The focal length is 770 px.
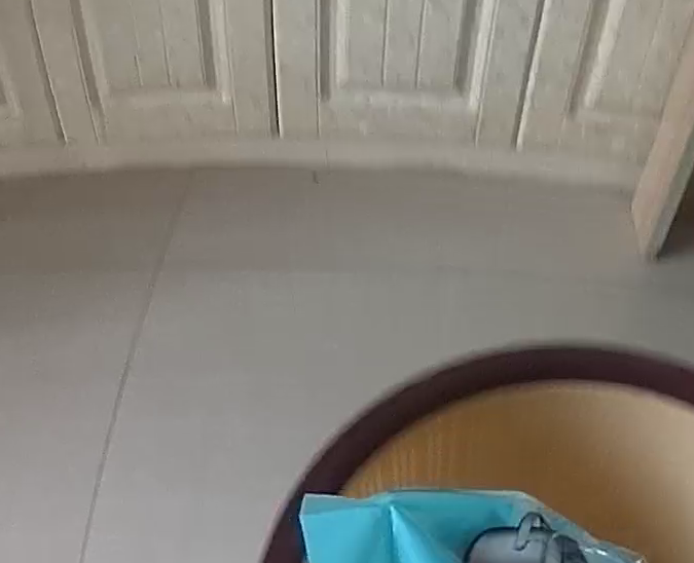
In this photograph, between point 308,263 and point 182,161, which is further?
point 182,161

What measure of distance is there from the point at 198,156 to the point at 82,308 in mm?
309

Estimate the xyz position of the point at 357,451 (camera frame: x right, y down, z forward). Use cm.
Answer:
(0.3, 6.3, 28.1)

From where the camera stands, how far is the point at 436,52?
3.347 ft

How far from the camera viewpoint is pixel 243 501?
0.811 m

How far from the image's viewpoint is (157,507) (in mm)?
812

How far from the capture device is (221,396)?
0.908 metres

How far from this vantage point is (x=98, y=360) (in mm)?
958

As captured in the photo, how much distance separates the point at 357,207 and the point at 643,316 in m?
0.435

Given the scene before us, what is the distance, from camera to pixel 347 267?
3.418 ft

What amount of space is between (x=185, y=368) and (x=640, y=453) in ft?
2.298

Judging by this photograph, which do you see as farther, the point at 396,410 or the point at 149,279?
the point at 149,279

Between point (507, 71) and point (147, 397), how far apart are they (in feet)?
2.076

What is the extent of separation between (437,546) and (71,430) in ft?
2.778

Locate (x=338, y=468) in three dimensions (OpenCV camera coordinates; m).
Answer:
(-0.004, 0.068, 0.275)

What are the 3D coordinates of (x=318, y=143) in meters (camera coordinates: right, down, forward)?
(-0.049, -0.211, 1.158)

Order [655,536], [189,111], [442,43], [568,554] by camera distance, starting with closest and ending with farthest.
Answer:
[568,554], [655,536], [442,43], [189,111]

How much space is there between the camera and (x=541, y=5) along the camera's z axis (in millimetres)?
942

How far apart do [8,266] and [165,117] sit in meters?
0.316

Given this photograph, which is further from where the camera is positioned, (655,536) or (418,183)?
(418,183)

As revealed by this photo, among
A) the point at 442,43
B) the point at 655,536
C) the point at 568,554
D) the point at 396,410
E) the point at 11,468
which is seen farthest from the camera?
the point at 442,43

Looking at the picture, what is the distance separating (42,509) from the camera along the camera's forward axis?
0.818 meters

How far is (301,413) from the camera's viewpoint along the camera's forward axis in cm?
88.5
